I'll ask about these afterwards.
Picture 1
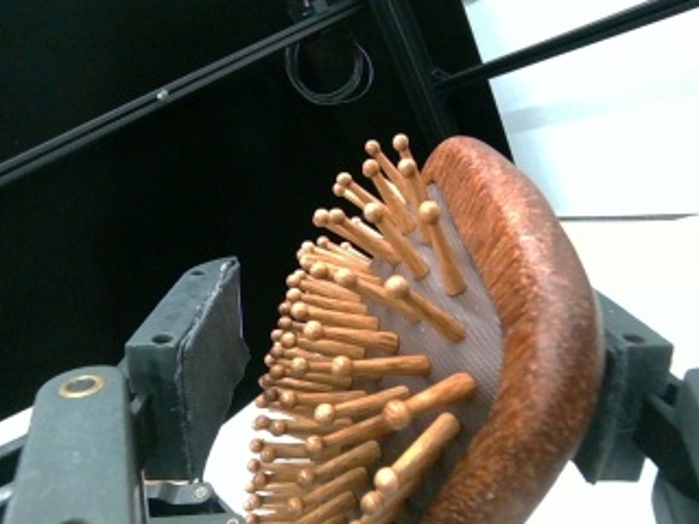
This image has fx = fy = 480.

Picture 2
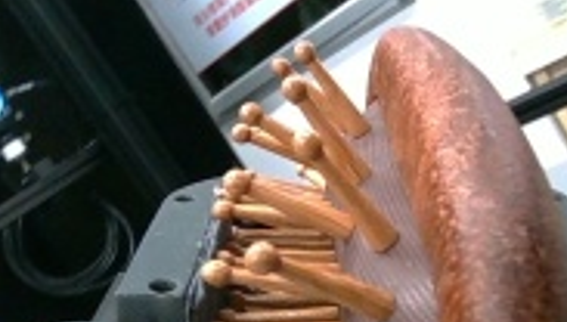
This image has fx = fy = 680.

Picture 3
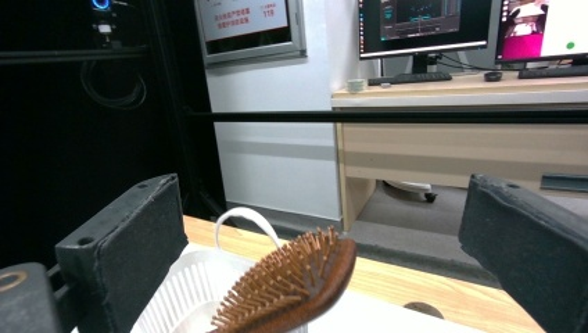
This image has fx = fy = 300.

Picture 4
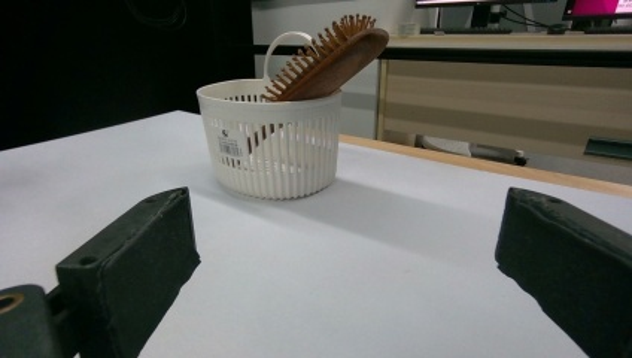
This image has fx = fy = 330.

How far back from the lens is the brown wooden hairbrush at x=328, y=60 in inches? 10.1 in.
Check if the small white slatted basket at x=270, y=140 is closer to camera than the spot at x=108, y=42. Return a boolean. True
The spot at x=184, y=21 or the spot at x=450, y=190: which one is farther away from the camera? The spot at x=184, y=21.
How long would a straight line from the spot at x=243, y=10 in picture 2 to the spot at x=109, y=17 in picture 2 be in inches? 11.2 in.
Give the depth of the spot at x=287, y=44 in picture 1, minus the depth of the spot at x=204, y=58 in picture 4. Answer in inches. -12.2 in.
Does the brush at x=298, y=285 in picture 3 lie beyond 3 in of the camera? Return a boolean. True
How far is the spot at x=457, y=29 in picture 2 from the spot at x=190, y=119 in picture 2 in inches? 22.7 in.
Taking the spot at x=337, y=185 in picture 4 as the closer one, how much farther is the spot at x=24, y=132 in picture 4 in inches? 30.6 in.
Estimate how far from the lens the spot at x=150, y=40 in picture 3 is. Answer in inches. 53.9 in.
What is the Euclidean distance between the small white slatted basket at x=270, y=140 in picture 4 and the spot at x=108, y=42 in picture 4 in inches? 53.8 in.
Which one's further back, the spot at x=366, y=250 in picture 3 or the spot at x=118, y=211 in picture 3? The spot at x=366, y=250 in picture 3.
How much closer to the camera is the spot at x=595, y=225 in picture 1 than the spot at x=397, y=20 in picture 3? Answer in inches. 37.8 in.
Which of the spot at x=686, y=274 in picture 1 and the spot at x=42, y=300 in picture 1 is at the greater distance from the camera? The spot at x=42, y=300 in picture 1.
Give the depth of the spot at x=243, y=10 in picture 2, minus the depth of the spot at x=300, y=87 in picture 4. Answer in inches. 48.5 in.
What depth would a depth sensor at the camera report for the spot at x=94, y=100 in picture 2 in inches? 56.7 in.
